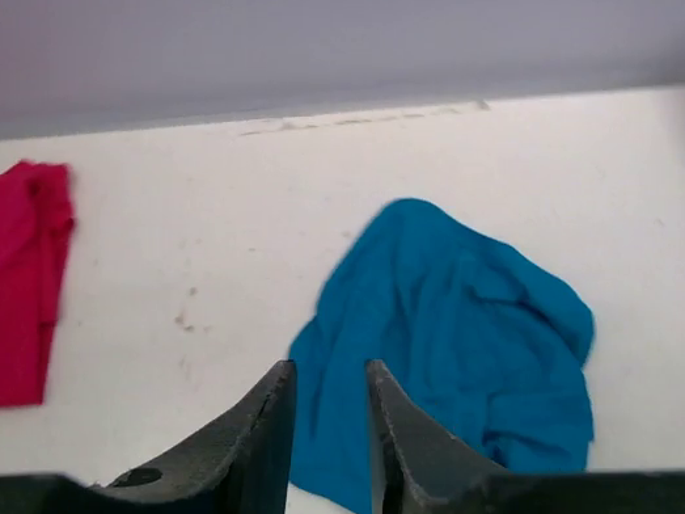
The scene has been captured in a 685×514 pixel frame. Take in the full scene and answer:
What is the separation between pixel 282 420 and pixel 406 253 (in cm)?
41.2

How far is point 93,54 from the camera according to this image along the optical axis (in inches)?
20.29

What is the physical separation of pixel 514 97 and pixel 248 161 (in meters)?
0.329

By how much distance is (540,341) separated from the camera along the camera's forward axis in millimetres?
456

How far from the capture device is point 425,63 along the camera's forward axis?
22.78 inches

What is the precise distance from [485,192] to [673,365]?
0.832 ft

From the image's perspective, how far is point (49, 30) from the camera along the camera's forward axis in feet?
1.604

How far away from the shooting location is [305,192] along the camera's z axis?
0.550 metres

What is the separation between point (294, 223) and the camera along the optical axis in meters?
0.532

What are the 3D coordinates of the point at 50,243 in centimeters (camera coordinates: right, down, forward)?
(-27.9, -1.3, 49.4)

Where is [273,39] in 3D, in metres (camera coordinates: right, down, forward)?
(-0.070, -0.219, 0.528)

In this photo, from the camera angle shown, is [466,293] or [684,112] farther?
[684,112]

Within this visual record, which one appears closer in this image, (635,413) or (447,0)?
(635,413)

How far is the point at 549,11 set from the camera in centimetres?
53.8

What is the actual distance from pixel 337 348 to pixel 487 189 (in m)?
0.246

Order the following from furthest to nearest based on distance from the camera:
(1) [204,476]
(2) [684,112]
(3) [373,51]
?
(2) [684,112]
(3) [373,51]
(1) [204,476]

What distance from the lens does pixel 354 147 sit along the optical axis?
0.577 meters

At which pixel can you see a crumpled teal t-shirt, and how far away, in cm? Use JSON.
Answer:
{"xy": [456, 333], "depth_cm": 46.8}
